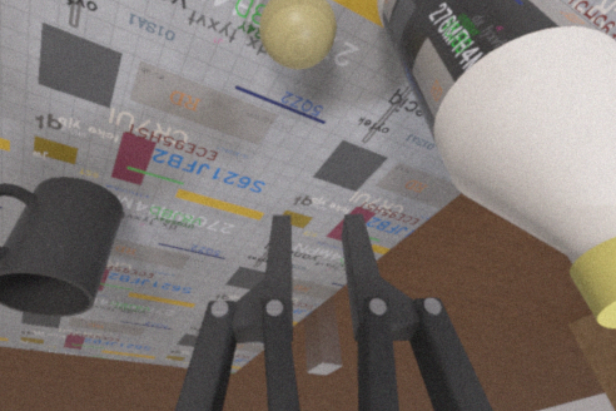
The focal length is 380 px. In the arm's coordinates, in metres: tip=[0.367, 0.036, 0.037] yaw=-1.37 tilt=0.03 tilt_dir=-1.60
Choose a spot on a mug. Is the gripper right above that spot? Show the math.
Mug: at (48, 244)
Spot straight below the gripper: (300, 65)
Gap right in the image ~ -0.182 m
Gap up in the image ~ -0.125 m
Image right, in the arm's axes = (cos(yaw), sin(yaw)) = (cos(-1.37), sin(-1.37)) = (0.199, -0.980)
Image up, in the arm's axes = (-sin(yaw), cos(yaw)) = (0.980, 0.199)
Move = gap right * image right + gap up * image up = -0.182 * (0.199, -0.980) + (-0.125) * (0.980, 0.199) = (-0.159, 0.153) m
New position = tip + move = (0.367, 0.036) + (-0.159, 0.153) = (0.208, 0.189) m
Length of the move = sqrt((-0.159)**2 + 0.153**2) = 0.221 m
Lined up (within 0.02 m)? 0.221 >= 0.02, so no
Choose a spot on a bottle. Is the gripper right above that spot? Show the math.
Bottle: at (525, 105)
Spot straight below the gripper: (300, 65)
Gap right in the image ~ 0.059 m
Gap up in the image ~ 0.045 m (measured in the arm's xy plane; from this camera angle, the point appears below the landing spot)
Image right, in the arm's axes = (cos(yaw), sin(yaw)) = (cos(-1.37), sin(-1.37)) = (0.199, -0.980)
Image up, in the arm's axes = (-sin(yaw), cos(yaw)) = (0.980, 0.199)
Move = gap right * image right + gap up * image up = 0.059 * (0.199, -0.980) + 0.045 * (0.980, 0.199) = (0.056, -0.049) m
New position = tip + move = (0.367, 0.036) + (0.056, -0.049) = (0.423, -0.013) m
Length of the move = sqrt(0.056**2 + (-0.049)**2) = 0.074 m
Lined up (within 0.02 m)? 0.074 >= 0.02, so no
